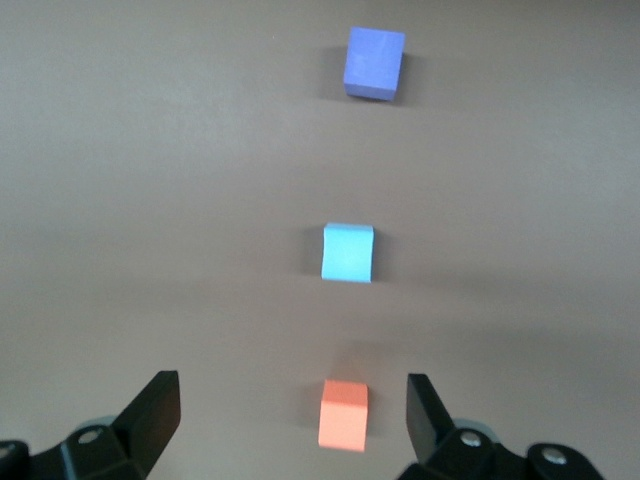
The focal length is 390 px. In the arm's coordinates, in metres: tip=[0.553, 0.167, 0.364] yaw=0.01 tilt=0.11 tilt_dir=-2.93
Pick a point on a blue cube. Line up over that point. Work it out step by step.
Blue cube: pixel (348, 252)
Spot straight below the gripper: (337, 256)
Offset right in the image ≈ 0.014 m
Offset up in the image ≈ 0.005 m
Image right, in the arm's axes = (cos(yaw), sin(yaw)) = (cos(0.01), sin(0.01)) = (1.000, 0.010)
Image up, in the arm's axes = (-sin(yaw), cos(yaw)) = (-0.010, 1.000)
Move = offset right · image right + offset up · image up = 0.014 · (1.000, 0.010) + 0.005 · (-0.010, 1.000) = (0.014, 0.005) m
New position = tip + move = (0.553, 0.167) + (0.014, 0.005) = (0.567, 0.172) m
Distance to move = √(0.014² + 0.005²) = 0.015 m
Lined up before moving (within 0.02 m)? 0.015 < 0.02, so yes
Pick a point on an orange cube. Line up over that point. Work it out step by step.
Orange cube: pixel (344, 415)
Spot straight below the gripper: (337, 256)
Offset right in the image ≈ 0.008 m
Offset up in the image ≈ -0.213 m
Image right, in the arm's axes = (cos(yaw), sin(yaw)) = (cos(0.01), sin(0.01)) = (1.000, 0.010)
Image up, in the arm's axes = (-sin(yaw), cos(yaw)) = (-0.010, 1.000)
Move = offset right · image right + offset up · image up = 0.008 · (1.000, 0.010) + (-0.213) · (-0.010, 1.000) = (0.010, -0.213) m
New position = tip + move = (0.553, 0.167) + (0.010, -0.213) = (0.563, -0.046) m
Distance to move = √(0.010² + (-0.213)²) = 0.213 m
Lined up before moving (within 0.02 m)? 0.213 ≥ 0.02, so no
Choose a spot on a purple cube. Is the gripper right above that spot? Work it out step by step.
Purple cube: pixel (375, 63)
Spot straight below the gripper: (337, 256)
Offset right in the image ≈ 0.044 m
Offset up in the image ≈ 0.219 m
Image right, in the arm's axes = (cos(yaw), sin(yaw)) = (cos(0.01), sin(0.01)) = (1.000, 0.010)
Image up, in the arm's axes = (-sin(yaw), cos(yaw)) = (-0.010, 1.000)
Move = offset right · image right + offset up · image up = 0.044 · (1.000, 0.010) + 0.219 · (-0.010, 1.000) = (0.042, 0.219) m
New position = tip + move = (0.553, 0.167) + (0.042, 0.219) = (0.595, 0.386) m
Distance to move = √(0.042² + 0.219²) = 0.223 m
Lined up (within 0.02 m)? 0.223 ≥ 0.02, so no
